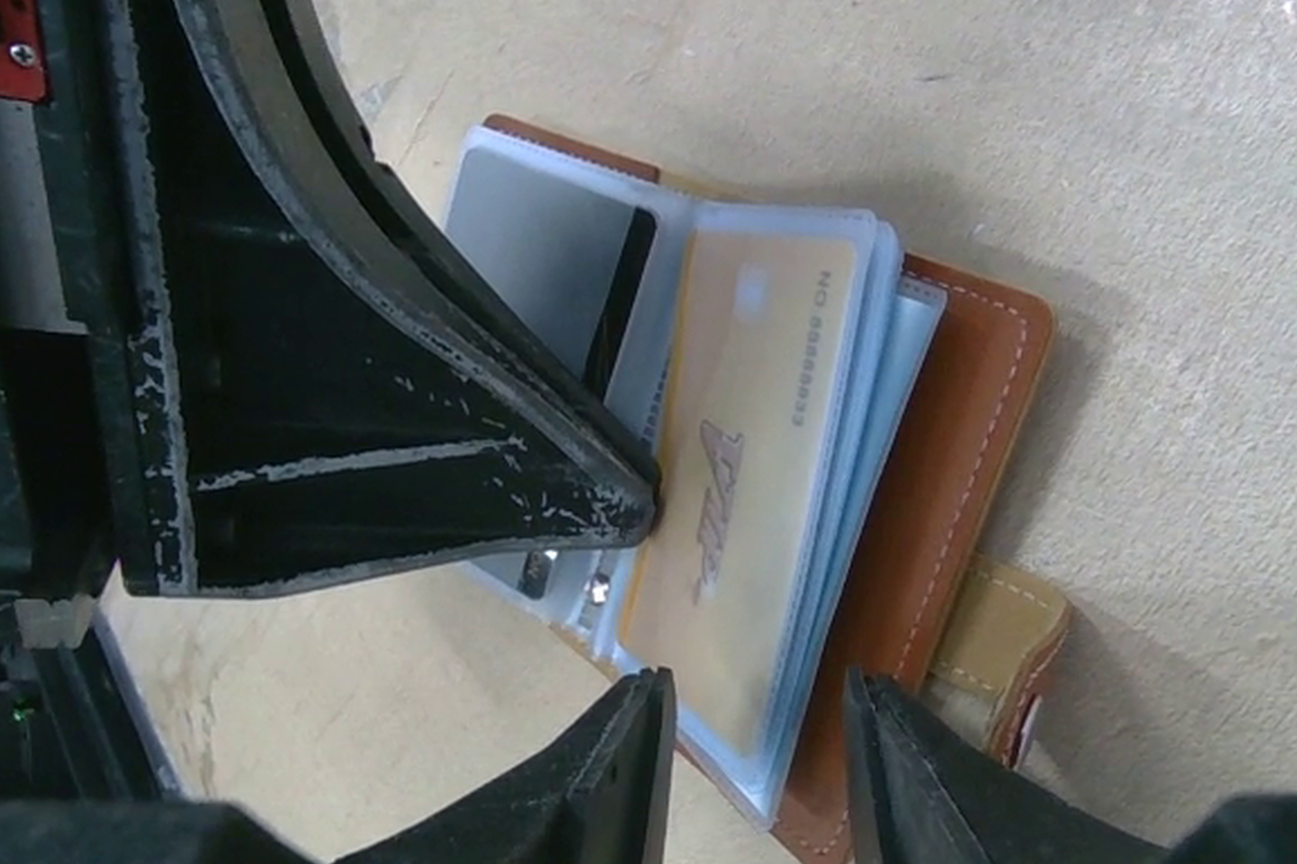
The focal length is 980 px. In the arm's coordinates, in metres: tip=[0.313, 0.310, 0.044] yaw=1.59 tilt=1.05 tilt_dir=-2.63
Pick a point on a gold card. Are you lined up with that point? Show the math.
Gold card: at (710, 607)
Spot straight below the gripper: (806, 639)
Offset right in the image: about -0.024 m
Offset up in the image: about 0.003 m
Image right, in the arm's axes = (cos(yaw), sin(yaw)) = (cos(1.59), sin(1.59)) = (-0.019, 1.000)
Image up, in the arm's axes = (-sin(yaw), cos(yaw)) = (-1.000, -0.019)
Move = offset right * image right + offset up * image up = -0.024 * (-0.019, 1.000) + 0.003 * (-1.000, -0.019) = (-0.003, -0.024) m
New position = tip + move = (0.313, 0.310) + (-0.003, -0.024) = (0.310, 0.286) m
Distance to move = sqrt((-0.003)^2 + (-0.024)^2) = 0.024 m
Lined up (within 0.02 m)? 0.024 >= 0.02, so no
